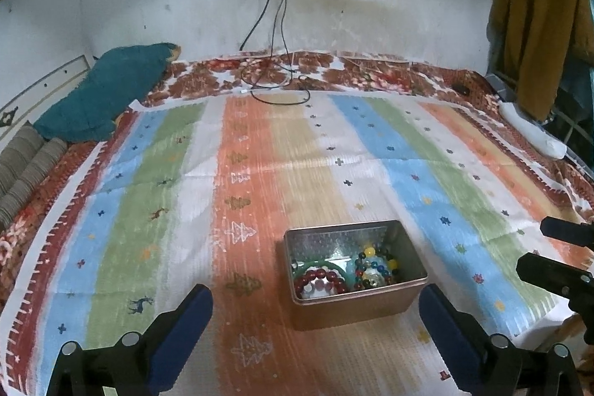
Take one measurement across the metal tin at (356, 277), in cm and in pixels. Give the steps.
True size ~ 11.1 cm
Endpoints: (349, 224), (362, 320)
Size in pixels = sqrt((362 - 349)**2 + (320 - 224)**2) = 97 px
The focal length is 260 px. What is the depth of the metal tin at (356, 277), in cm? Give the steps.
Distance = focal length * true size / size in pixels = 260 * 11.1 / 97 = 29.8 cm
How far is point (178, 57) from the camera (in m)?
0.847
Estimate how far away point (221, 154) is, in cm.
47.7
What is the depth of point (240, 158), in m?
0.472
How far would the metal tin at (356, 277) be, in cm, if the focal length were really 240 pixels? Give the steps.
Distance = focal length * true size / size in pixels = 240 * 11.1 / 97 = 27.5 cm
